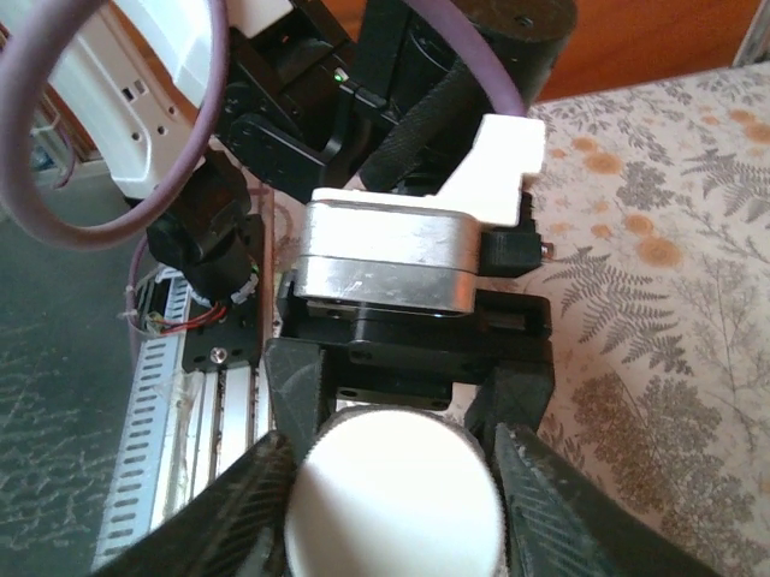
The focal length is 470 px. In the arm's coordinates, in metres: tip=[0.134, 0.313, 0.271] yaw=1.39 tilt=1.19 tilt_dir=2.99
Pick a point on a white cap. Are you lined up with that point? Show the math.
White cap: pixel (396, 487)
Where the gripper would land if it went straight down: (396, 449)
Error right in the image: about 0.001 m
Error up in the image: about -0.011 m
Image right, in the arm's axes = (cos(yaw), sin(yaw)) = (cos(1.39), sin(1.39)) = (0.180, 0.984)
Image up, in the arm's axes = (-sin(yaw), cos(yaw)) = (-0.984, 0.180)
Move = error right * image right + error up * image up = 0.001 * (0.180, 0.984) + (-0.011) * (-0.984, 0.180) = (0.011, -0.001) m
Target = tip + move = (0.134, 0.313) + (0.011, -0.001) = (0.145, 0.312) m
Distance to move = sqrt(0.011^2 + (-0.001)^2) = 0.011 m
Lined up (within 0.02 m)? 0.011 < 0.02, so yes
